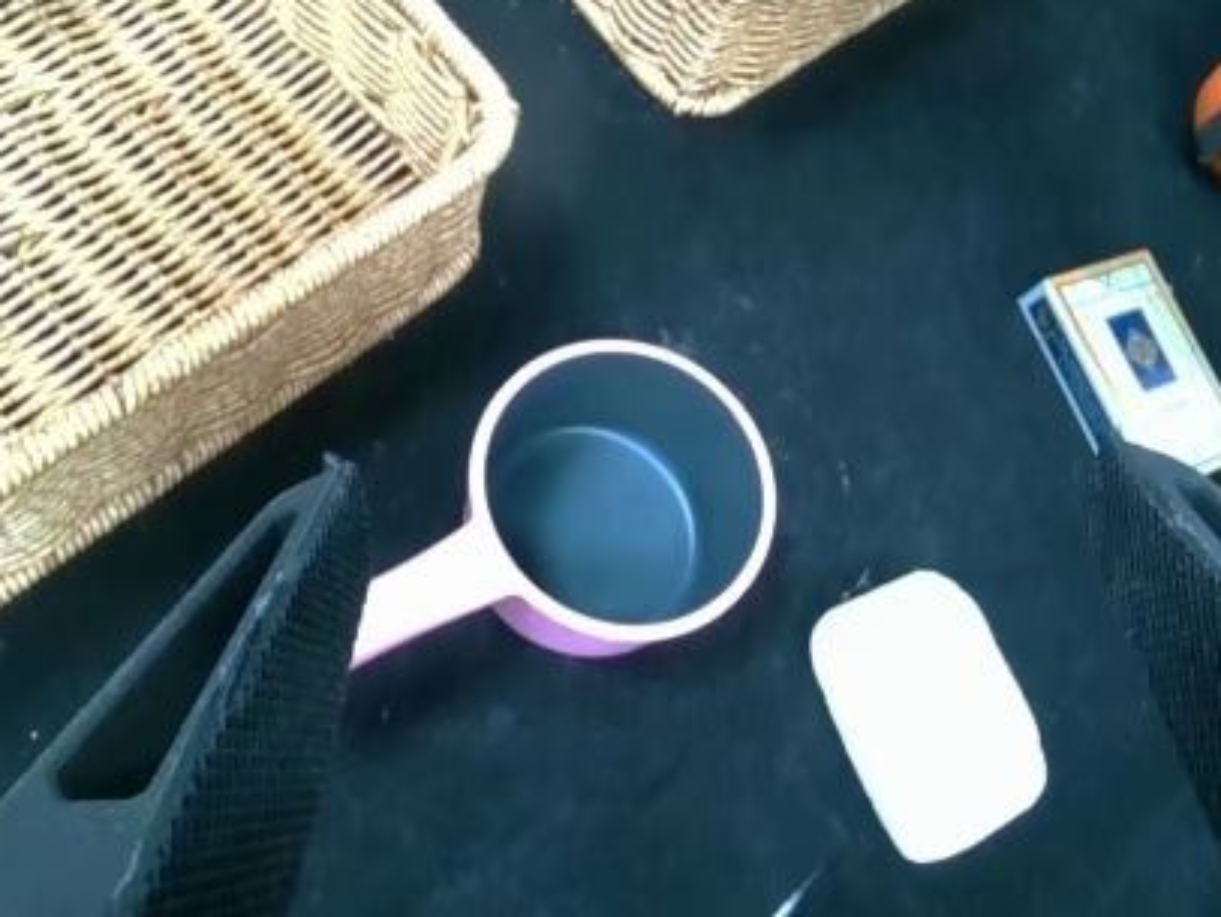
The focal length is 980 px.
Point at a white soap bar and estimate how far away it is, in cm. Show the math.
Location: (912, 668)
Opposite edges: (870, 592), (991, 834)
Span in pixels = √((991 − 870)² + (834 − 592)²) = 271 px
Physical span ≈ 8.4 cm
Depth = focal length × physical span ÷ span in pixels = 980 × 8.4 ÷ 271 = 30.4 cm
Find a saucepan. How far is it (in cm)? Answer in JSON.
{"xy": [612, 539], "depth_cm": 31.5}
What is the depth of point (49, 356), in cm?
27.9
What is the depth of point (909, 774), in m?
0.31
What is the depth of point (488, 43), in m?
0.36
